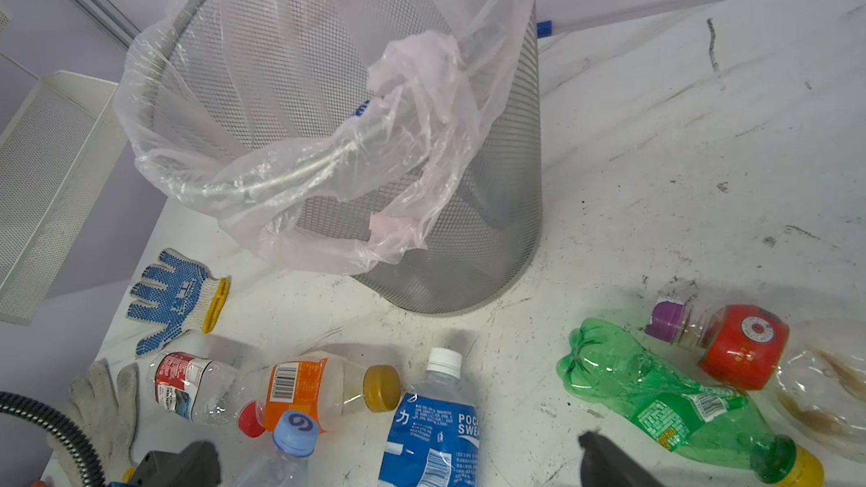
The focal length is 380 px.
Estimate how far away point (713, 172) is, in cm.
35.2
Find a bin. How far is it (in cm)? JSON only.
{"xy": [444, 175], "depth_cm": 18.2}
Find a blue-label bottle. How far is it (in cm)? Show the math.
Position in the image: (435, 452)
Endpoints: (381, 464), (476, 482)
Size in pixels = sqrt((476 - 381)**2 + (482 - 464)**2) = 97 px
Physical size ~ 7.7 cm
Distance = focal length * physical size / size in pixels = 380 * 7.7 / 97 = 30.2 cm
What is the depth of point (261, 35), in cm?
32.7
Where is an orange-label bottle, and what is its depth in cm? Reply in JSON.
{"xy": [310, 386], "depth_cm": 38.4}
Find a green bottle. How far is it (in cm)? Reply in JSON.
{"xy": [668, 405], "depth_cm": 27.6}
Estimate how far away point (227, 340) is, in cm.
51.6
